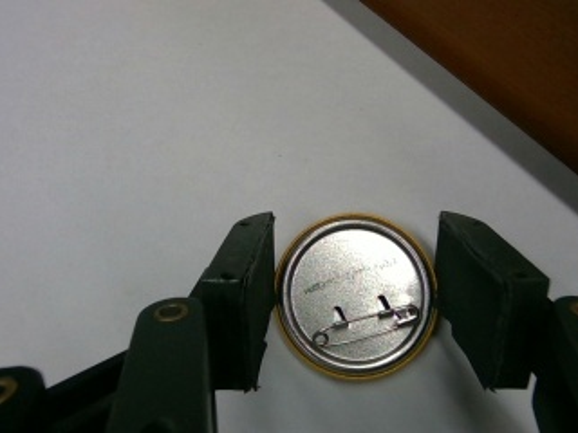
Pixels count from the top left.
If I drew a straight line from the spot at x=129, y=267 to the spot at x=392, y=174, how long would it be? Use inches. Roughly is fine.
It's about 3 inches.

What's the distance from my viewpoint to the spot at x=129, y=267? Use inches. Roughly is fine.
Roughly 5 inches from the viewpoint.

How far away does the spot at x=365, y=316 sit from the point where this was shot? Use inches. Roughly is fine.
It's about 3 inches away.

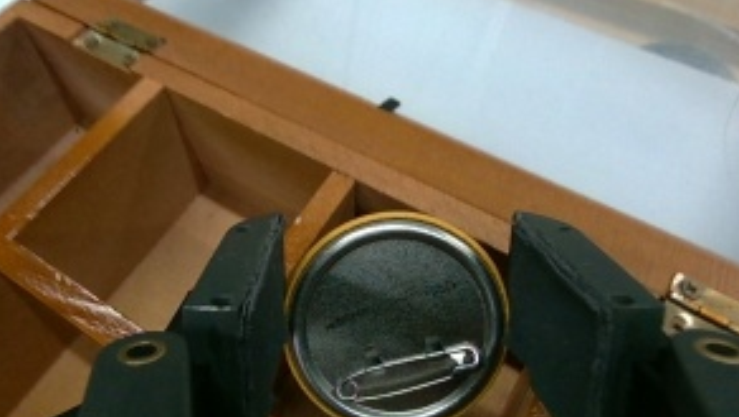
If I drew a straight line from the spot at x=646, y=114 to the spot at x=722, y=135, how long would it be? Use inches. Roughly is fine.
It's about 1 inch.

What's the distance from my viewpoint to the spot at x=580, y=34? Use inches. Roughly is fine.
Roughly 9 inches from the viewpoint.

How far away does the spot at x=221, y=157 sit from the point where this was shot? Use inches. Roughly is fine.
It's about 7 inches away.

